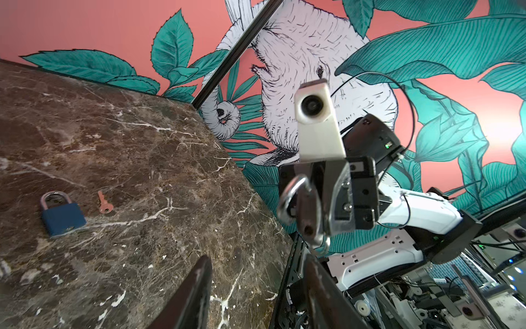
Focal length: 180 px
The remaining forward travel before the fingers are even with the padlock seen at (63, 217) is 142 millimeters.
To center on the padlock seen at (63, 217), the arm must translate left.
With respect to the gripper tips, the lateral displacement of the small key seen at (106, 207) is 260 millimeters left.
To be level with the small key seen at (106, 207), the gripper must still advance 194 millimeters.
